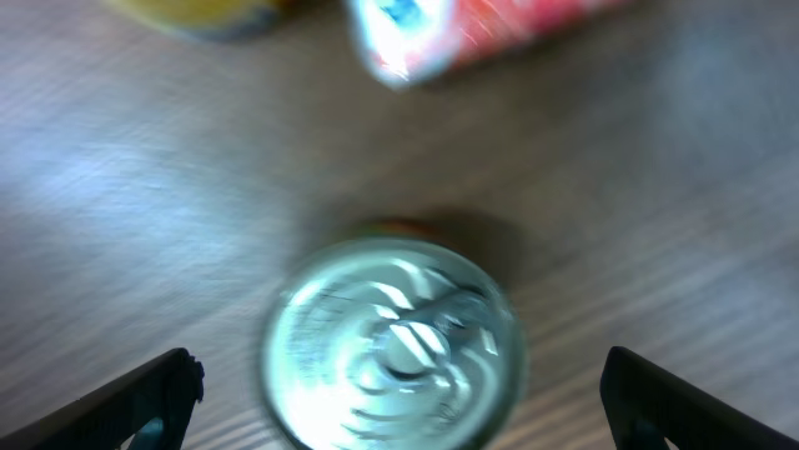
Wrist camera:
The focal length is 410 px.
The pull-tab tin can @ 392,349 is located 2.1 cm from the end effector's fingertips.
